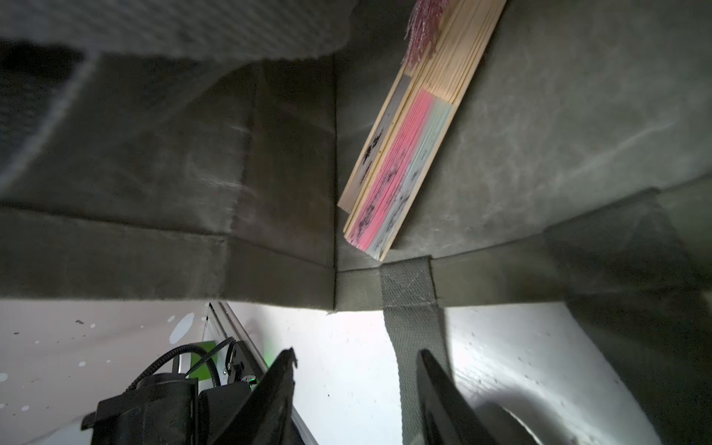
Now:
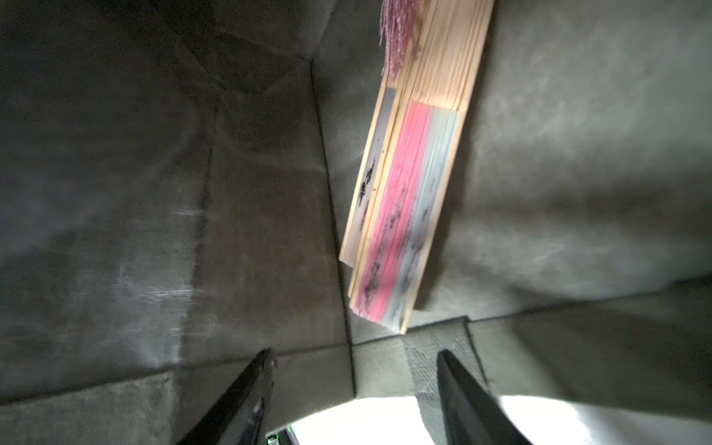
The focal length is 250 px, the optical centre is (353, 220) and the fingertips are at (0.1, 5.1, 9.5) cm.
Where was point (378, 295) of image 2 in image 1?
[368, 230]
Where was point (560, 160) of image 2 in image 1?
[510, 152]
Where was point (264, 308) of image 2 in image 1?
[284, 220]
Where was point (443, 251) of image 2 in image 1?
[421, 209]
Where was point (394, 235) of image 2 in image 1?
[389, 186]
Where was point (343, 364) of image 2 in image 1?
[330, 283]
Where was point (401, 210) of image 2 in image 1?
[397, 168]
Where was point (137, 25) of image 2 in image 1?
out of view
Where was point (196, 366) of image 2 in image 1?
[241, 240]
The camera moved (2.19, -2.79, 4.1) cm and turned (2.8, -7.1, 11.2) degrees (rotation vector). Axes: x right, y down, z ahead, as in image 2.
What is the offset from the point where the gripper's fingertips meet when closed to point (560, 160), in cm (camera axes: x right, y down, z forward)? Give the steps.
In image 1: (510, 152)
Lens distortion: small
With the camera's turn undone = (510, 152) rotated by (-2.8, 7.1, -11.2) degrees = (537, 125)
Parallax in y = 125 - 160 = -35 px
Pixels from centre = 125 - 220 = -95 px
Depth = (focal length * move down - pixels from centre * move ahead) / parallax = (250 * (-2.79) - (-95) * 4.1) / (-35) = (-697.5 - (-389.5)) / (-35) = -308 / (-35) = 8.8 cm
Right of the camera = (x - centre x) * depth / focal length = (560 - 353) * 8.8 / 250 = 7.3 cm
Down from the camera = (y - centre y) * depth / focal length = (160 - 220) * 8.8 / 250 = -2.1 cm
From the fingertips = (right, down, depth) - fingertips = (7.3, -2.1, 8.8) - (0.1, 5.1, 9.5) = (7.2, -7.2, -0.7) cm
Between the fingers? no
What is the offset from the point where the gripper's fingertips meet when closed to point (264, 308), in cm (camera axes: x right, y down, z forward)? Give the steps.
In image 1: (284, 220)
Lens distortion: small, but non-square pixels can throw off triangulation
Depth by eye ~ 13.3 cm
Right of the camera ~ -4.7 cm
Down from the camera ~ 4.4 cm
From the fingertips = (right, down, depth) - fingertips = (-4.7, 4.4, 13.3) - (0.1, 5.1, 9.5) = (-4.8, -0.7, 3.8) cm
Between the fingers? no
